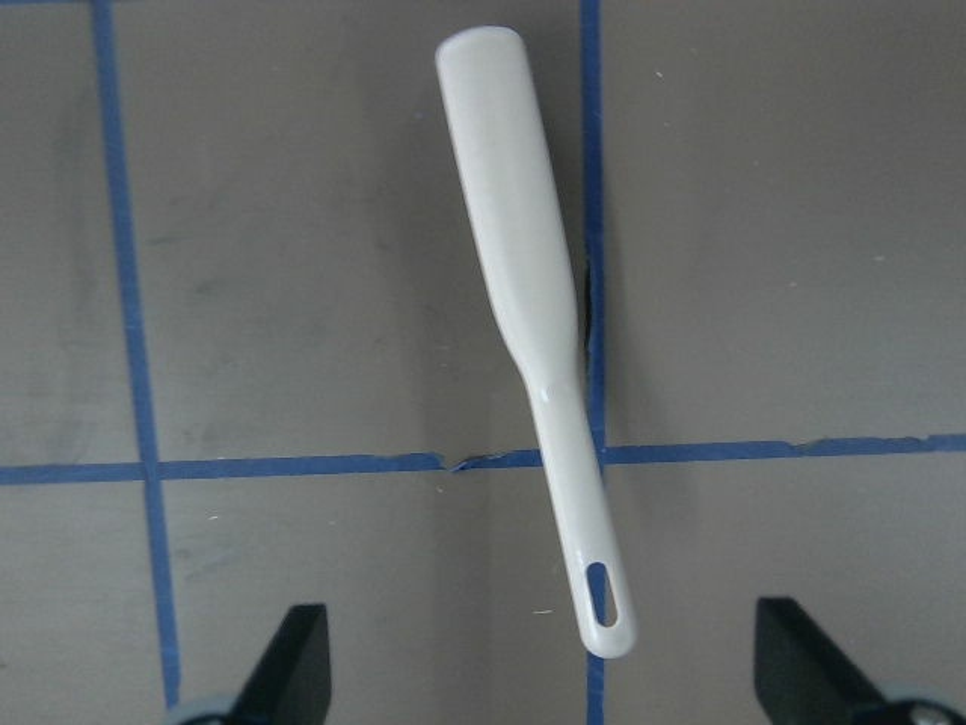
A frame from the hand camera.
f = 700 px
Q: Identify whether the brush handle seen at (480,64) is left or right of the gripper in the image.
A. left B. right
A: A. left
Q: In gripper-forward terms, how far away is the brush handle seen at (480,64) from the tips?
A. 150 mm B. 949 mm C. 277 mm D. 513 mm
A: A. 150 mm
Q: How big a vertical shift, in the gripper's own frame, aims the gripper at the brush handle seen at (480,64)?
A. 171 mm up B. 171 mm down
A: A. 171 mm up
